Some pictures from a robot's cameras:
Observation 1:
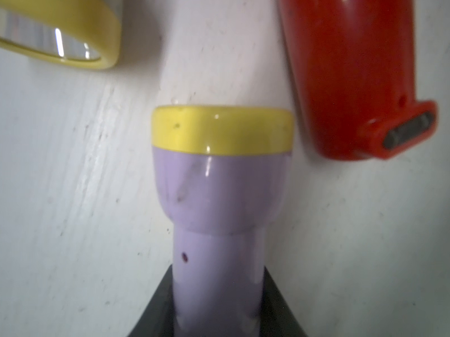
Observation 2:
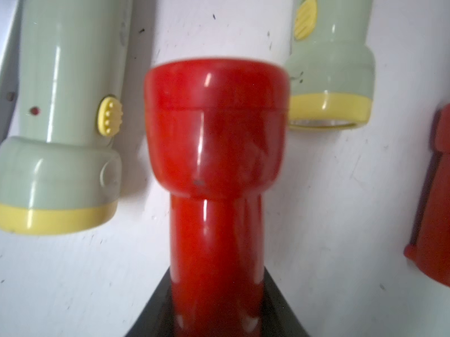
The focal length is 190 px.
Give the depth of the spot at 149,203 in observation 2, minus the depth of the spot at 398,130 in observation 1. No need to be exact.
5 centimeters
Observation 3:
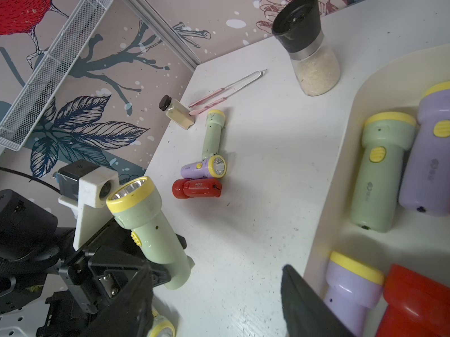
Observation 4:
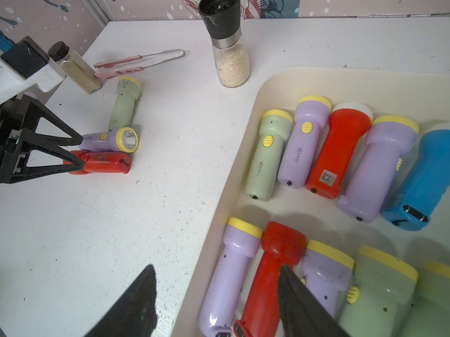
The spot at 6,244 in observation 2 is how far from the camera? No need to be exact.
around 10 centimeters
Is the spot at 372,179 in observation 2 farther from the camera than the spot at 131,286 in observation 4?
yes
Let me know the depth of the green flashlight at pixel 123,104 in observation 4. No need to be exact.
around 38 centimeters
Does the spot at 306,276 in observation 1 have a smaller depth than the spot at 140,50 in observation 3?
yes
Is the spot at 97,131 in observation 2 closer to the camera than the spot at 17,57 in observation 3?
yes
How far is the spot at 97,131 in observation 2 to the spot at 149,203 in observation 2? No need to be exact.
around 5 centimeters
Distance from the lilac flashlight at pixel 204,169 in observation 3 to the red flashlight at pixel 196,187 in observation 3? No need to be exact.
around 4 centimeters
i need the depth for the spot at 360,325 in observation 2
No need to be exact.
around 17 centimeters
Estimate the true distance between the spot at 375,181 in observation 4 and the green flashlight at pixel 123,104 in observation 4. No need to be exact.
around 43 centimeters
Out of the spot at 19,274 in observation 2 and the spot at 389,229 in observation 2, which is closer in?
the spot at 19,274 in observation 2
